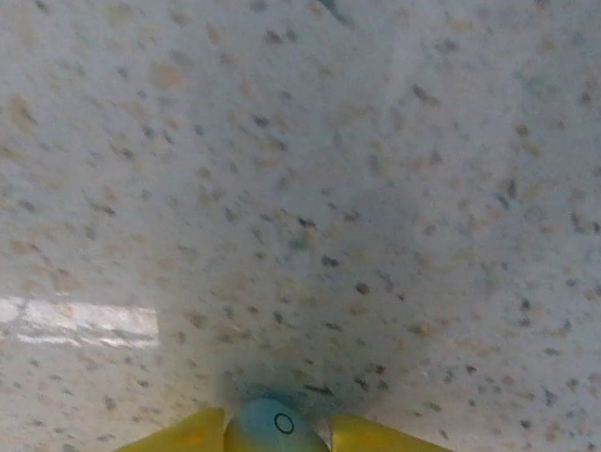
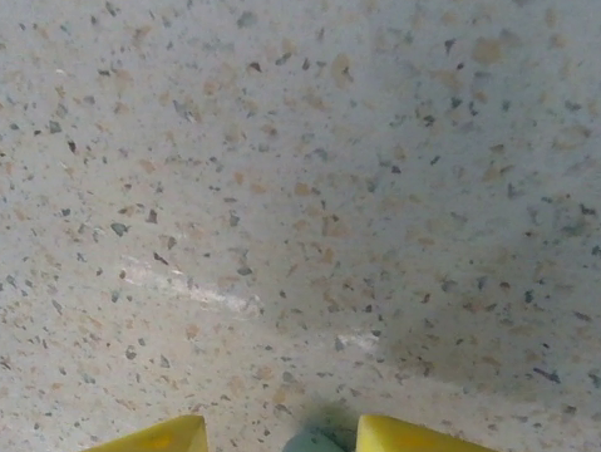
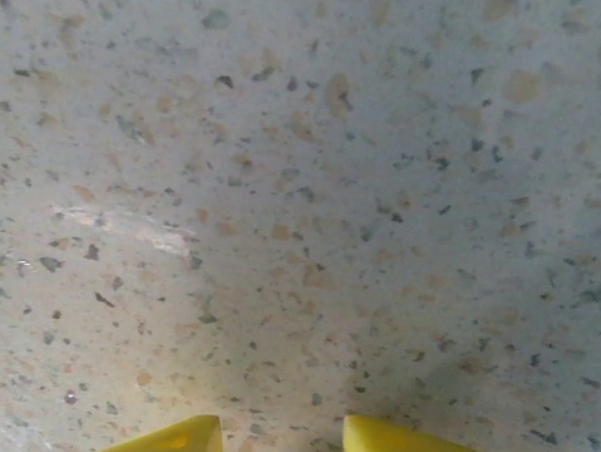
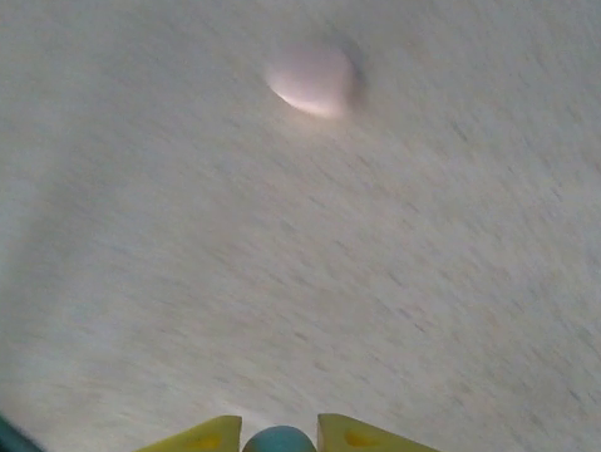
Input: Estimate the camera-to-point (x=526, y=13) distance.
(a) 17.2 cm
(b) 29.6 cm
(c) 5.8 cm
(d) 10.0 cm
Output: (b) 29.6 cm
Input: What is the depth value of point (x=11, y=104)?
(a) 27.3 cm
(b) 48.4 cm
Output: (b) 48.4 cm
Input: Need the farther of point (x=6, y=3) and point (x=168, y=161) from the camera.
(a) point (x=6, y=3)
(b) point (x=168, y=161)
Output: (a) point (x=6, y=3)
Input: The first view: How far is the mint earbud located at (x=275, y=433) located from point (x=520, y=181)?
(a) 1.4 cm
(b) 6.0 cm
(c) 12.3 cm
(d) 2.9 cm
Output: (b) 6.0 cm
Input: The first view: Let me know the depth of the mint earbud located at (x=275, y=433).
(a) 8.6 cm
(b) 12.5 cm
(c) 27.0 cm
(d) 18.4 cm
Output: (a) 8.6 cm
